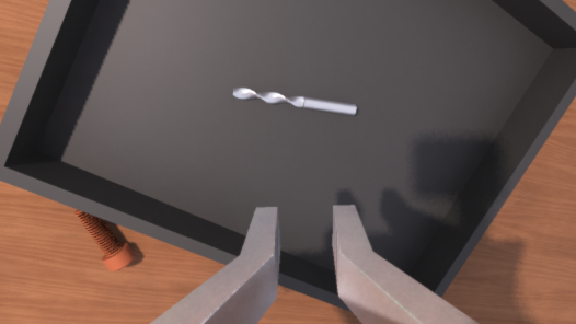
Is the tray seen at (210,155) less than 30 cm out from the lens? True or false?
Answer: true
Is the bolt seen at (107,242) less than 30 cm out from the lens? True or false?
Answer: true
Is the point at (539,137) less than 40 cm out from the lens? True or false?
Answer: true
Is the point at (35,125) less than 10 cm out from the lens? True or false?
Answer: false
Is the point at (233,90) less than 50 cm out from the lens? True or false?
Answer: true
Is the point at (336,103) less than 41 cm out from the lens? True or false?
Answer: true
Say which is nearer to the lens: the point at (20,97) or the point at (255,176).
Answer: point at (20,97)
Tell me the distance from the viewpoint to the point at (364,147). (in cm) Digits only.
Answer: 23
